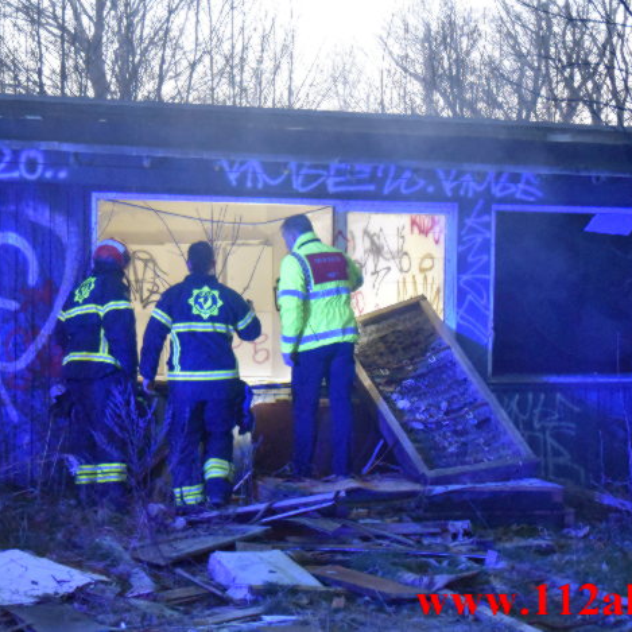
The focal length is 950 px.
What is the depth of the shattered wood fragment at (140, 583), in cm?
502.7
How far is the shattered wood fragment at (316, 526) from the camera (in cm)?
603.5
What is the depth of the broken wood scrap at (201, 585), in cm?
500.0
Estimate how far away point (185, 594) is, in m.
4.887
